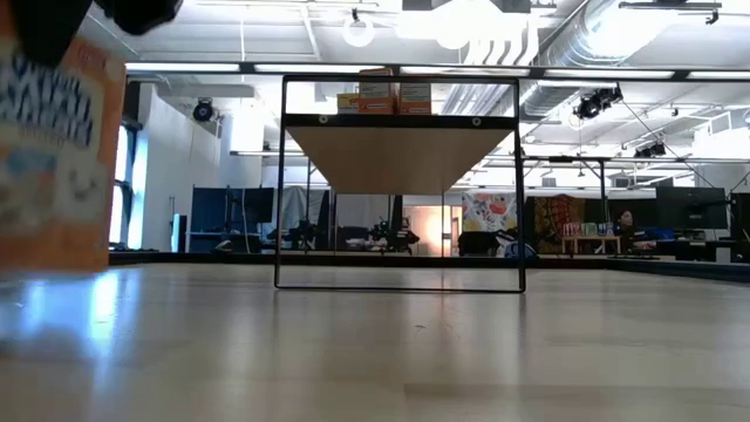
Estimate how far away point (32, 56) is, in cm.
17.3
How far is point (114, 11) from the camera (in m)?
0.266
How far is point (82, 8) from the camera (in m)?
0.190
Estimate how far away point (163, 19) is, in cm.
26.9
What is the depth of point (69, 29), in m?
0.186
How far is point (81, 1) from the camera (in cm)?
18.9
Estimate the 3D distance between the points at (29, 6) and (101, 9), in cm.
12.1
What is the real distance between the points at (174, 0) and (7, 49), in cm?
10.0
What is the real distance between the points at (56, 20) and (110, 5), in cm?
10.2
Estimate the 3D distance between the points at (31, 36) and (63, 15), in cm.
1.9
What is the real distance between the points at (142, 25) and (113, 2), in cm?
2.0
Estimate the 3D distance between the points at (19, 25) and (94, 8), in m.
0.122
